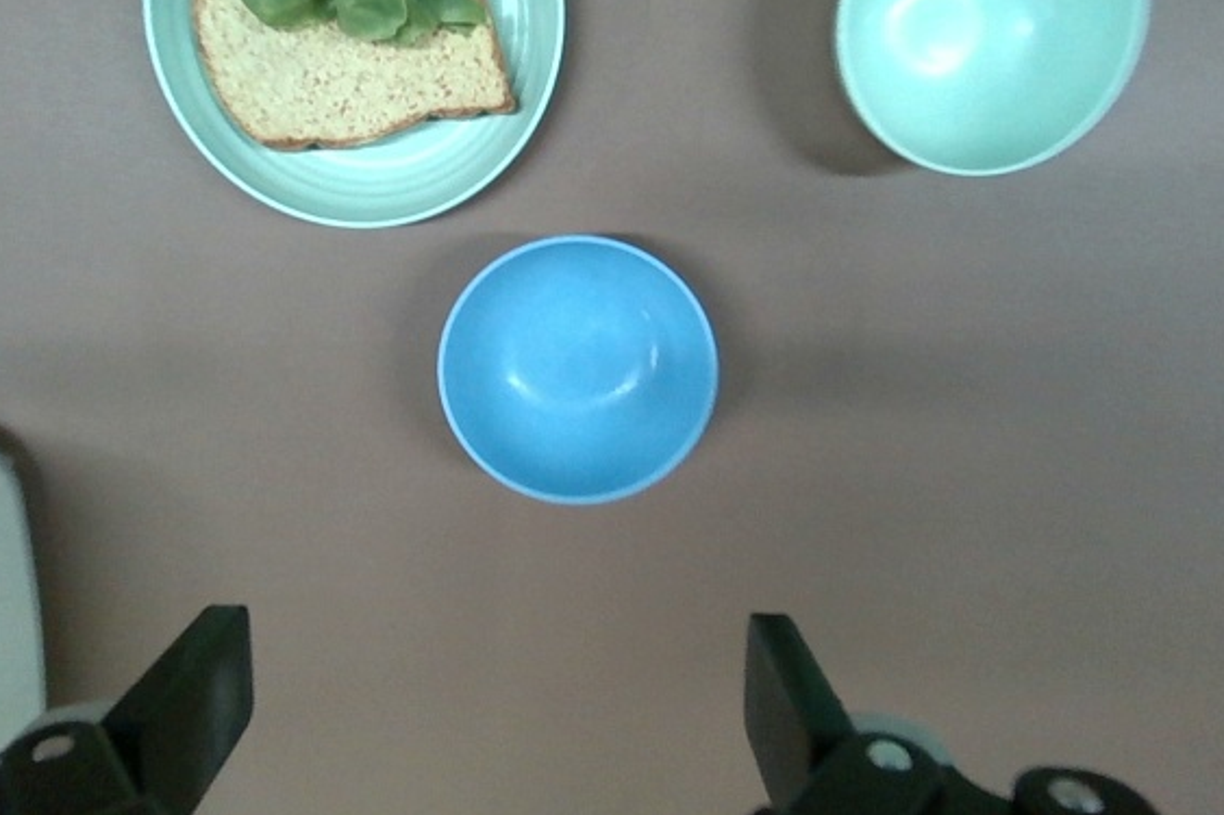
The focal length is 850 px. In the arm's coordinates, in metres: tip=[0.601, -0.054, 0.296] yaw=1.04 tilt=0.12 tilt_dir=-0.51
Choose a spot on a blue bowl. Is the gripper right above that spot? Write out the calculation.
Blue bowl: at (579, 366)
Going straight down, the gripper lands at: (531, 345)
Gap right in the picture ~ 0.026 m
Gap up in the picture ~ -0.013 m
Picture right, in the arm's axes = (cos(yaw), sin(yaw)) = (cos(1.04), sin(1.04)) = (0.506, 0.862)
Picture up, in the arm's axes = (-sin(yaw), cos(yaw)) = (-0.862, 0.506)
Move = gap right * picture right + gap up * picture up = 0.026 * (0.506, 0.862) + (-0.013) * (-0.862, 0.506) = (0.024, 0.016) m
Goal = tip + move = (0.601, -0.054) + (0.024, 0.016) = (0.625, -0.038) m
Length of the move = sqrt(0.024**2 + 0.016**2) = 0.029 m
Lined up (within 0.02 m)? 0.029 >= 0.02, so no
